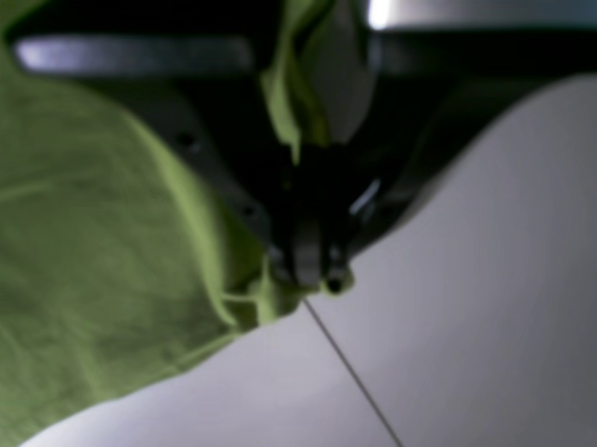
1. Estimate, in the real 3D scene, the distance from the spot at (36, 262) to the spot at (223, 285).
8.0 cm.
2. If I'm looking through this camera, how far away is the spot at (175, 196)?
13.6 cm.
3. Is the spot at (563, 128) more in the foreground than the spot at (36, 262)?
Yep.
